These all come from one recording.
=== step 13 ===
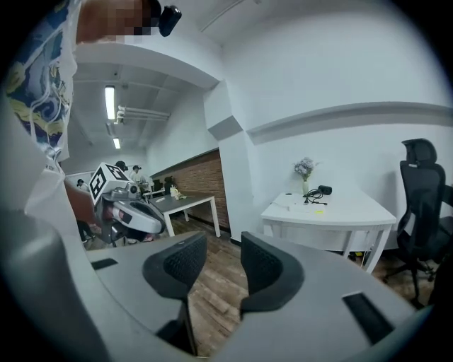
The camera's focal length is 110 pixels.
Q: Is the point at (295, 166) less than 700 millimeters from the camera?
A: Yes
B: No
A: B
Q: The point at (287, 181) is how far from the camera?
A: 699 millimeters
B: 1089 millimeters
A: B
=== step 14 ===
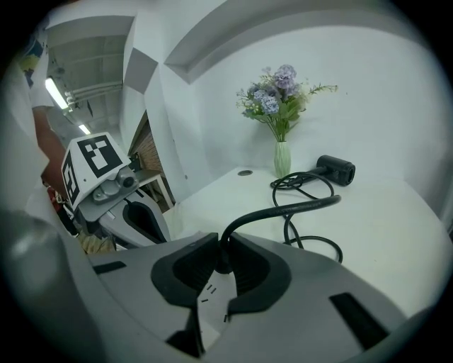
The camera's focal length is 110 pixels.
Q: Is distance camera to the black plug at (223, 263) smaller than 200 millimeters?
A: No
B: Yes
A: B
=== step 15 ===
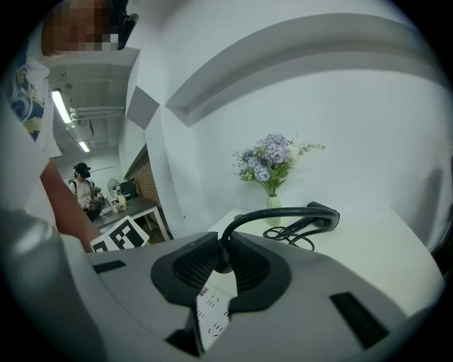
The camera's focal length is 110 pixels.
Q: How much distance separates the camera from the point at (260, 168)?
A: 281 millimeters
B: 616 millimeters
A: A
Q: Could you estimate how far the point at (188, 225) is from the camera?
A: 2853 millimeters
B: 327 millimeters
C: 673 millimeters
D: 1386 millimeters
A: C
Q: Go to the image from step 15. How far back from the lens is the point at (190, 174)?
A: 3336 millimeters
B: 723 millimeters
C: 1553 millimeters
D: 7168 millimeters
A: B
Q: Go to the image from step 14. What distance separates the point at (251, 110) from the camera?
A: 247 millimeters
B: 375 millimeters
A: A
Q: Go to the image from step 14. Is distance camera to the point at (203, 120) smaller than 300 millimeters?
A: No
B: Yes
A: A
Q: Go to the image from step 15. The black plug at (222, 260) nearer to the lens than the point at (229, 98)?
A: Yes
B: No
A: A
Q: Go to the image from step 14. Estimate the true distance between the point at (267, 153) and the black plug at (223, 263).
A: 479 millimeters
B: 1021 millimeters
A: A
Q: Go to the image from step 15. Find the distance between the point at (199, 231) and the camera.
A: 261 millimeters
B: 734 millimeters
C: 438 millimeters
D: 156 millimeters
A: B
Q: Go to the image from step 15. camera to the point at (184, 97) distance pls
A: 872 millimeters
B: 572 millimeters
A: B
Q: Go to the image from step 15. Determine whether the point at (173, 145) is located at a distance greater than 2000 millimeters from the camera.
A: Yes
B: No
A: B
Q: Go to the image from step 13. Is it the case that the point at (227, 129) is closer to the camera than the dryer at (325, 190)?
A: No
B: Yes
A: A
